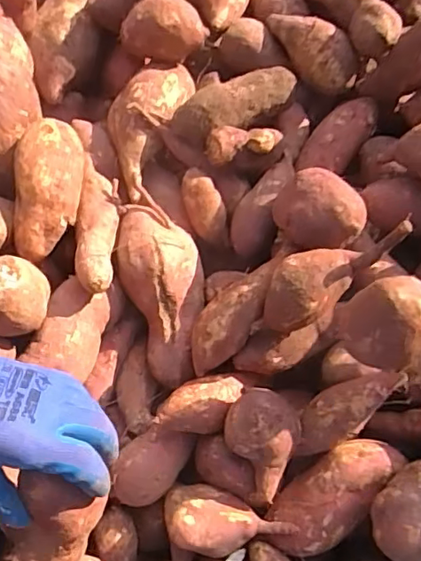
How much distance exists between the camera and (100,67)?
671 mm

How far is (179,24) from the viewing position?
60.4cm

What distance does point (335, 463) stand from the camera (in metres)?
0.48

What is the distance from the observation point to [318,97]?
645mm

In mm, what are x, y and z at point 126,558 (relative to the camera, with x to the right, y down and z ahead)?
(-82, 274, 512)

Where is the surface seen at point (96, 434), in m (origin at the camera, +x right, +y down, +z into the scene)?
(-0.075, 0.101, 0.351)

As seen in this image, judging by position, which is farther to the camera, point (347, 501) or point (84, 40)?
point (84, 40)

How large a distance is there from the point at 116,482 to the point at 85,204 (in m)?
0.27

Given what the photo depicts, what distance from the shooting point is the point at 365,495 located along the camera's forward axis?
47.0 cm

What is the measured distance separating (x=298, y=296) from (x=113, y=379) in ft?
0.70

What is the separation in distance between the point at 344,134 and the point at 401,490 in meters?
0.34

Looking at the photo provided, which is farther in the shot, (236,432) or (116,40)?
(116,40)

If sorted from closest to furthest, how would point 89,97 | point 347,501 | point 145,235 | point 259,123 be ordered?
point 347,501
point 145,235
point 259,123
point 89,97

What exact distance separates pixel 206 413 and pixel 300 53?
1.269 feet

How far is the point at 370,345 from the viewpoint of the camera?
15.67 inches

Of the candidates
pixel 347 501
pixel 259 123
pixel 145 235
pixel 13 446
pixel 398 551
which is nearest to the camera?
pixel 13 446

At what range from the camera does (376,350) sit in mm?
397

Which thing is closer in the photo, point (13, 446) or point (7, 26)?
point (13, 446)

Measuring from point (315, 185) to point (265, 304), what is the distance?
110 millimetres

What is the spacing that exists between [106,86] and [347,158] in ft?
0.95

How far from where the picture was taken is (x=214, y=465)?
487mm

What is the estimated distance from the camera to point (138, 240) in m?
0.53

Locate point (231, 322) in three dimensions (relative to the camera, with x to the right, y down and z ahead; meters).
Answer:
(0.018, 0.040, 0.507)
